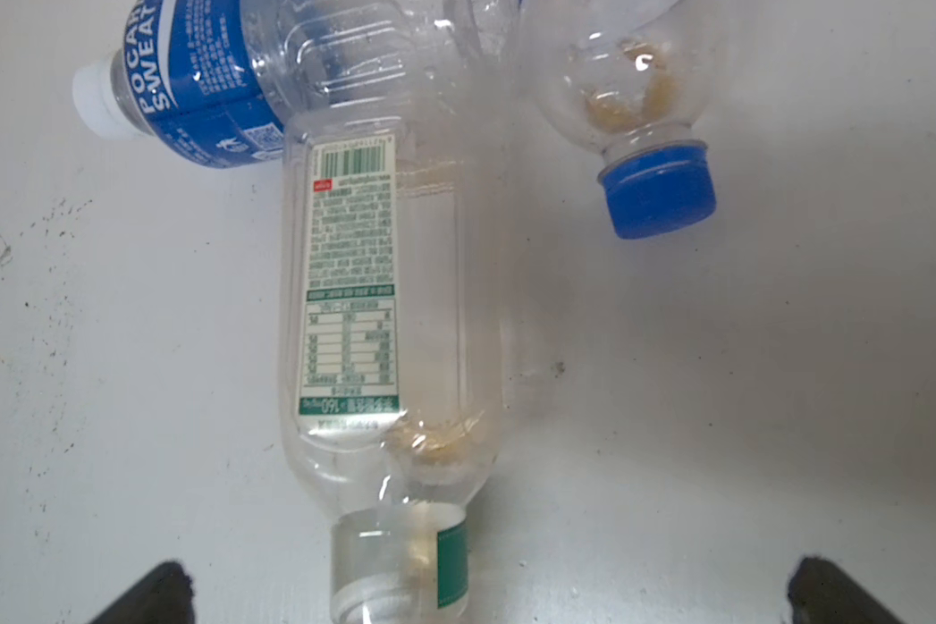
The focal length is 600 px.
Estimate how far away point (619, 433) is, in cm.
19.4
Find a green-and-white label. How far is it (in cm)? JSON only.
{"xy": [349, 364], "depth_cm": 16.3}
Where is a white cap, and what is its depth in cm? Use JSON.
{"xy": [93, 80], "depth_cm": 22.3}
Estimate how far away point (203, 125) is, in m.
0.204
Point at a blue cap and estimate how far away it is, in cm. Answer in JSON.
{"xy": [660, 189], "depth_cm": 16.9}
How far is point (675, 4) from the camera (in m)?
0.173
